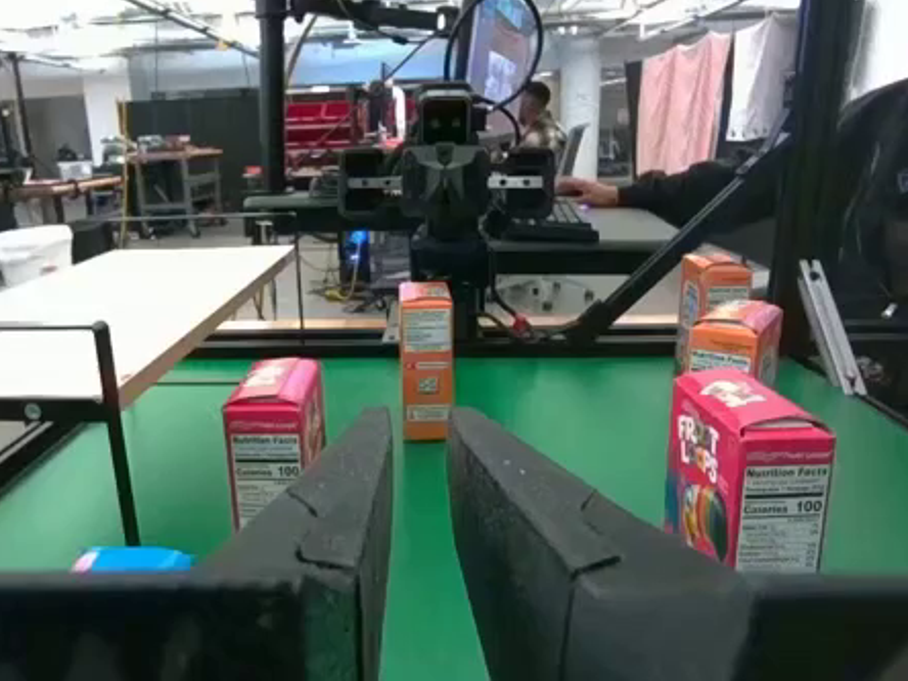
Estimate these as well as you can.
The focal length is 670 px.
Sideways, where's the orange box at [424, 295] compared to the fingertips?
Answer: Maybe 41 millimetres right.
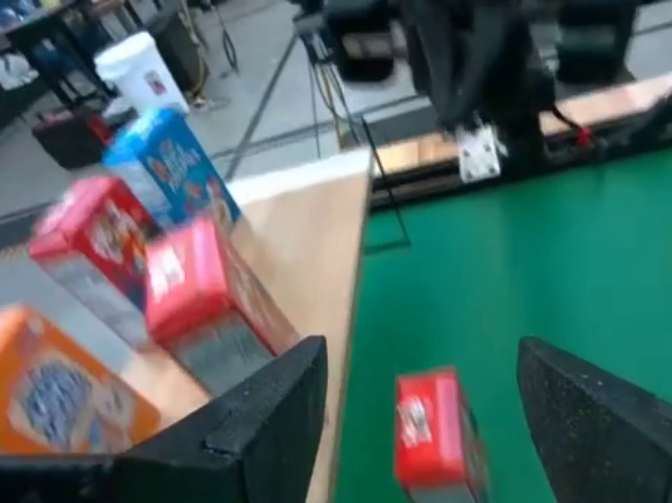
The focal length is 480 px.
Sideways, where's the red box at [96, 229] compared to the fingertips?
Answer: Maybe 208 millimetres left.
